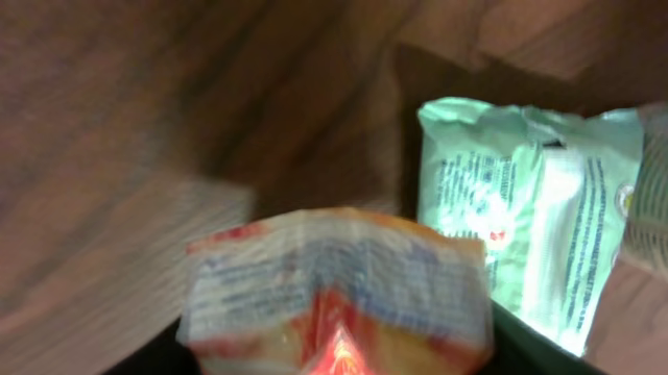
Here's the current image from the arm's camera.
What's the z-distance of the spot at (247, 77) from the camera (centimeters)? Roughly 12.5 cm.
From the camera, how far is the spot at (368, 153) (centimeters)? Roughly 13.9 cm.
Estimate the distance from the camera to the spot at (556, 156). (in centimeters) Roughly 11.5 cm.
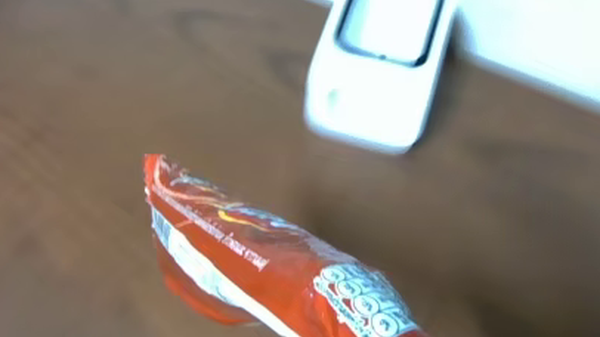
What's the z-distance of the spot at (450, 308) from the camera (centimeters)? Roughly 29.7 cm.
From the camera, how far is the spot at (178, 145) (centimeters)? Roughly 37.9 cm.
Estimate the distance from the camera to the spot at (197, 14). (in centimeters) Roughly 47.9 cm.
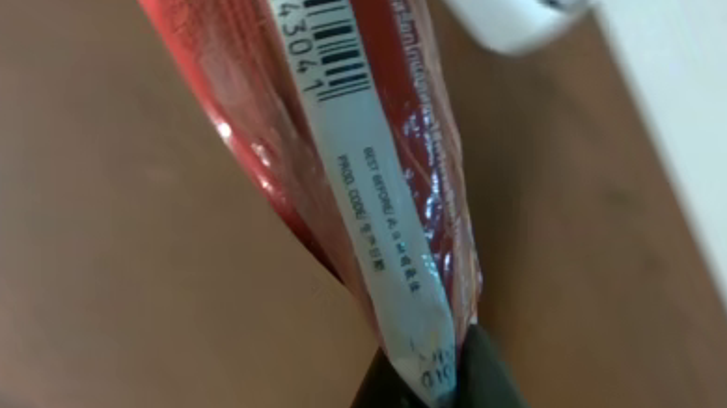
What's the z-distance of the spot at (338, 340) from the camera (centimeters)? Roughly 43.7 cm.
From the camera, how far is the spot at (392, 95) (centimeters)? Roughly 7.5 cm.
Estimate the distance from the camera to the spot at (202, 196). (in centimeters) Roughly 38.9 cm.
